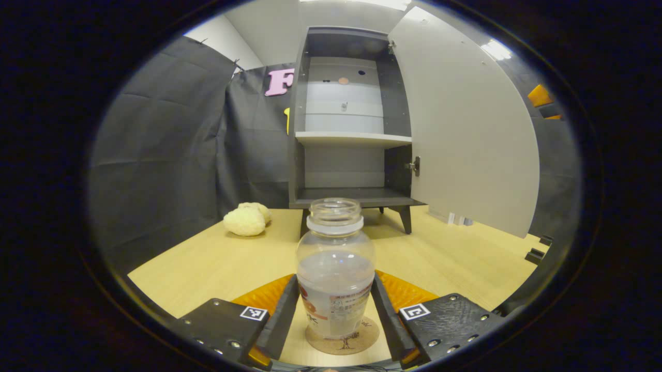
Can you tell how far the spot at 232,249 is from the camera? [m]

About 0.390 meters.

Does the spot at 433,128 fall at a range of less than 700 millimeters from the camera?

Yes.

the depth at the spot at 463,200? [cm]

It's 26.4 centimeters away.

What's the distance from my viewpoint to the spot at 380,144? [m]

0.547 meters from the camera.

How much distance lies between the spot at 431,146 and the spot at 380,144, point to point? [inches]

I get 8.3 inches.

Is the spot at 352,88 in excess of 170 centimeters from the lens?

No.

